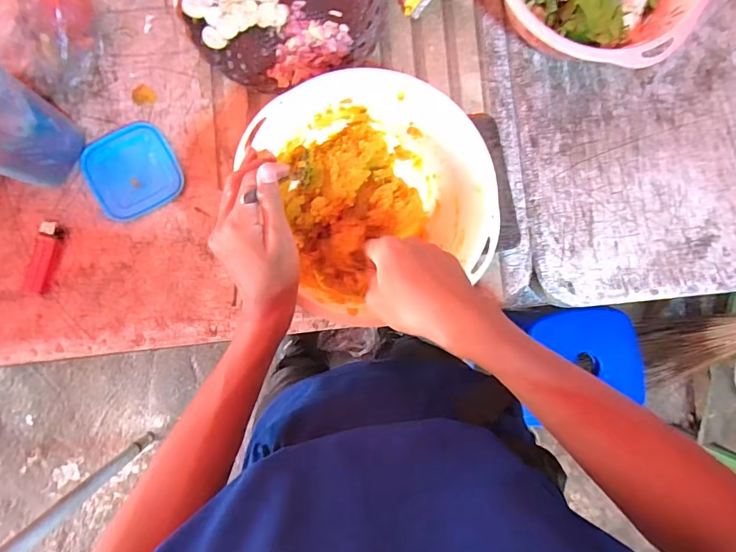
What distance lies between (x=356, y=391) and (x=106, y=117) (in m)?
0.44

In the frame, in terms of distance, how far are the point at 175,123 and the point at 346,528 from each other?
1.593 ft

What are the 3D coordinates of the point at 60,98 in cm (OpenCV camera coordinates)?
(-36.7, -21.1, 52.5)

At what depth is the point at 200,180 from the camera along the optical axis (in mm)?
529

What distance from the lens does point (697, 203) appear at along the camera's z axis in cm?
57.0

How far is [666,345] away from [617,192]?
0.86 m

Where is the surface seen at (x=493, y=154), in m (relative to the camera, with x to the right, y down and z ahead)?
(0.153, -0.148, 0.536)

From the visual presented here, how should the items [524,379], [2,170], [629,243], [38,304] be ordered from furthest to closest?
1. [629,243]
2. [38,304]
3. [2,170]
4. [524,379]

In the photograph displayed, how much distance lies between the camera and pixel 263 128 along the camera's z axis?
42.8 cm

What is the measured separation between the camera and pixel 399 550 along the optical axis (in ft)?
0.73

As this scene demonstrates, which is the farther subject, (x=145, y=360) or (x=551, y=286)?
(x=145, y=360)

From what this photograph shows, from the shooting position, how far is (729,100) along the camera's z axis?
1.886ft

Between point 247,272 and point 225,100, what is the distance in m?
0.27

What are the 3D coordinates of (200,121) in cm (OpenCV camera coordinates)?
(-20.2, -18.6, 53.2)

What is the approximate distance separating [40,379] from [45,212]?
1057 millimetres

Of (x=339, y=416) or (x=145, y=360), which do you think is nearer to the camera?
(x=339, y=416)

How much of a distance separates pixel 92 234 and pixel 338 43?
36.9 centimetres

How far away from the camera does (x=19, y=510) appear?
1285 millimetres

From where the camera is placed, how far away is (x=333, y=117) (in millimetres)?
474

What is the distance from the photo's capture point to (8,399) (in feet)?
4.24

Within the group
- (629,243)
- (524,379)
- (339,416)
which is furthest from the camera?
(629,243)

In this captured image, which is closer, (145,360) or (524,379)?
(524,379)

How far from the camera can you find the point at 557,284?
55.5 cm
